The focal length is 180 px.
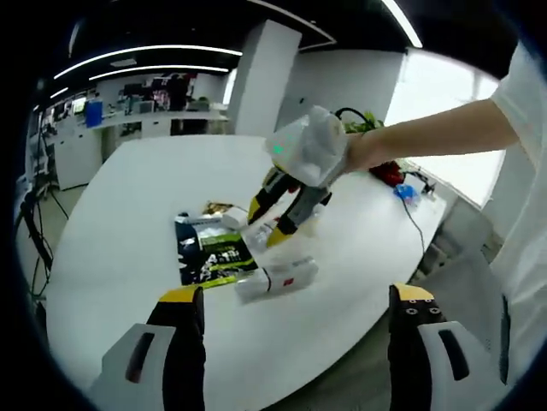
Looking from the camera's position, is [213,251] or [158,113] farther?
[158,113]

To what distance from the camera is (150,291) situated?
0.166 m

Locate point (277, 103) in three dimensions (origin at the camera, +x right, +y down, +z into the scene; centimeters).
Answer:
(-22.8, -177.2, 259.8)

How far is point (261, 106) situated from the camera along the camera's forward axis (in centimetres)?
249.2

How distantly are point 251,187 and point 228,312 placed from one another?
0.354 m

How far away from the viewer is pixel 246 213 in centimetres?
32.7

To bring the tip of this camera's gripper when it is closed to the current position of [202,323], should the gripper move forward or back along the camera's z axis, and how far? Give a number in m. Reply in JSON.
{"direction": "back", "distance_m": 0.042}

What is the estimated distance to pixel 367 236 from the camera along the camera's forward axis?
0.414m

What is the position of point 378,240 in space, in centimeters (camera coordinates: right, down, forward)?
(21.6, 7.2, 41.1)

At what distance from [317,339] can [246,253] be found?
16.9 cm

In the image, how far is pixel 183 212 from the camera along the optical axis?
0.316 meters

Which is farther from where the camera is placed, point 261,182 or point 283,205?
point 261,182

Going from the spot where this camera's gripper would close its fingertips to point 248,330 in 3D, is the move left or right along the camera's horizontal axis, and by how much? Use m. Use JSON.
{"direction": "left", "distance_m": 0.048}

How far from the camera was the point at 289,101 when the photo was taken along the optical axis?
10.132ft

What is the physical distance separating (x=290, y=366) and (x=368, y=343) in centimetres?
11.3

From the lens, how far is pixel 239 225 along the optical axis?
1.013 feet

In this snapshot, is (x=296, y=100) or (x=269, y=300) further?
(x=296, y=100)

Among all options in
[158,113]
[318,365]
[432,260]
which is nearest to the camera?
[318,365]

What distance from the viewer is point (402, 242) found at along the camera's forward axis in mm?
430

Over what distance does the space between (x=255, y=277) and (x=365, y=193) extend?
23.78 inches

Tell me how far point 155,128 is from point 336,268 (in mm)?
2342

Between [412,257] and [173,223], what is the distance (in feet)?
1.793

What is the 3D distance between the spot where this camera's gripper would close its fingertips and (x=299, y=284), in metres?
0.143

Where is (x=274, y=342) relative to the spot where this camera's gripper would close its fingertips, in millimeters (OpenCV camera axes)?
(-16, 101, 44)

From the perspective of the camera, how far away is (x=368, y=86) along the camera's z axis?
6.597 ft

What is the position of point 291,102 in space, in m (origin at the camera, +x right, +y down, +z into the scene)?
(0.013, -2.105, 3.063)

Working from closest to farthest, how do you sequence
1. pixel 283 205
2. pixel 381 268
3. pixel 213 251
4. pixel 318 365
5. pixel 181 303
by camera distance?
pixel 181 303
pixel 318 365
pixel 213 251
pixel 381 268
pixel 283 205
